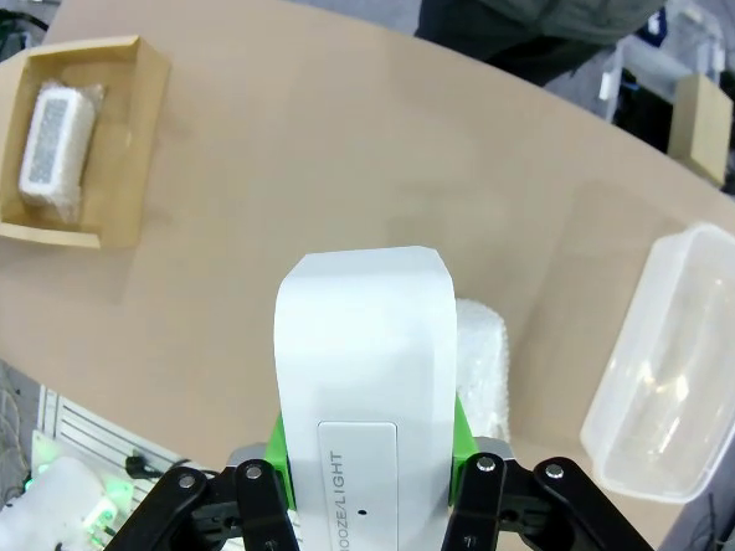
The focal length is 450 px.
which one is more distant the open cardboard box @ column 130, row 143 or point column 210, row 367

point column 210, row 367

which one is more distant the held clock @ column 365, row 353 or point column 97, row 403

point column 97, row 403

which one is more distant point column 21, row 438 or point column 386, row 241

point column 21, row 438

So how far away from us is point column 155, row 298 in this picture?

51.9cm

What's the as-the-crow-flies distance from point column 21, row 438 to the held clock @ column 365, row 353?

208.0cm

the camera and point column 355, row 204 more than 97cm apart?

no

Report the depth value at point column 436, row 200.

50.9cm

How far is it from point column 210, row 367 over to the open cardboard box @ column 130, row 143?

28.4cm

